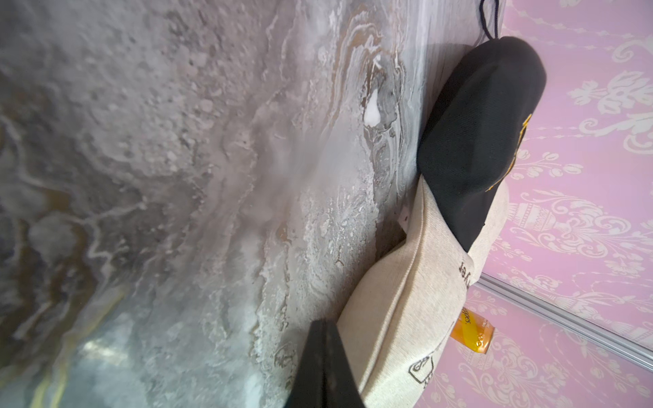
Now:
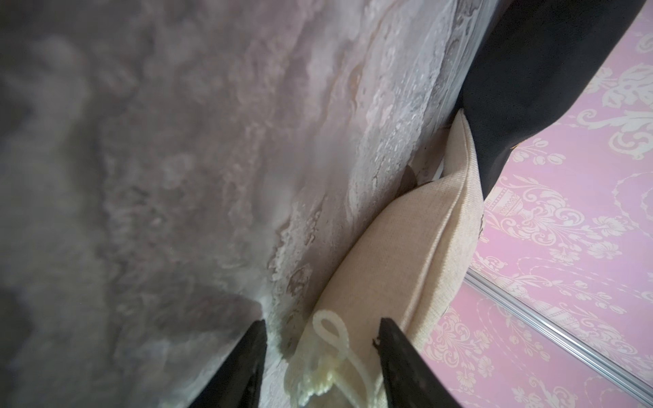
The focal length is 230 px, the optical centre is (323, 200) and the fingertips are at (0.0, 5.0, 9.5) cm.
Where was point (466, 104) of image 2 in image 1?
[423, 171]
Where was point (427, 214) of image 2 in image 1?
[386, 285]
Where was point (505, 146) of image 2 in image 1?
[463, 202]
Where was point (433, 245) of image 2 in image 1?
[386, 313]
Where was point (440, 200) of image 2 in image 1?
[396, 270]
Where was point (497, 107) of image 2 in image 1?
[444, 174]
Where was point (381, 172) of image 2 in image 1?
[343, 255]
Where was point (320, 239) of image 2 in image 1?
[295, 322]
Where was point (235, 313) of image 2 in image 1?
[231, 391]
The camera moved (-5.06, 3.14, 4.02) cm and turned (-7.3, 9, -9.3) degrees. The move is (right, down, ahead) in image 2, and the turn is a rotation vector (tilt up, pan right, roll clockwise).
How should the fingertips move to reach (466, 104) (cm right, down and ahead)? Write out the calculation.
Match in image 1: (423, 171)
Lens distortion: small
Without the rotation = (423, 171) rotated by (7.3, -9, 9.3) degrees = (390, 156)
Disparity in x = 390 − 466 = -76 px
Pixels from centre = 390 − 323 = 67 px
Depth = (focal length × move right − pixels from centre × move ahead) / disparity = (230 × (-5.06) − 67 × 4.02) / (-76) = (-1163.8 − 269.34) / (-76) = -1433.14 / (-76) = 18.9 cm
Right of the camera ≈ 11.8 cm
Down from the camera ≈ -7.4 cm
Offset = (right, down, depth) − fingertips = (11.8, -7.4, 18.9) − (0.0, 5.0, 9.5) = (11.8, -12.4, 9.4) cm
If I closed now, would that point be between the fingertips? no
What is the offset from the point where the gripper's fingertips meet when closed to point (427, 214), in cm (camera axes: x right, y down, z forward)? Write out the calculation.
Match in image 1: (386, 285)
Lens distortion: small
Without the rotation = (386, 285) rotated by (7.3, -9, 9.3) degrees = (336, 257)
Disparity in x = 336 − 427 = -91 px
Pixels from centre = 336 − 323 = 13 px
Depth = (focal length × move right − pixels from centre × move ahead) / disparity = (230 × (-5.06) − 13 × 4.02) / (-91) = (-1163.8 − 52.26) / (-91) = -1216.06 / (-91) = 13.4 cm
Right of the camera = (x − centre x) × depth / focal length = (427 − 323) × 13.4 / 230 = 6.1 cm
Down from the camera = (y − centre y) × depth / focal length = (214 − 200) × 13.4 / 230 = 0.8 cm
Offset = (right, down, depth) − fingertips = (6.1, 0.8, 13.4) − (0.0, 5.0, 9.5) = (6.1, -4.2, 3.9) cm
If I closed now, would that point be between the fingertips? no
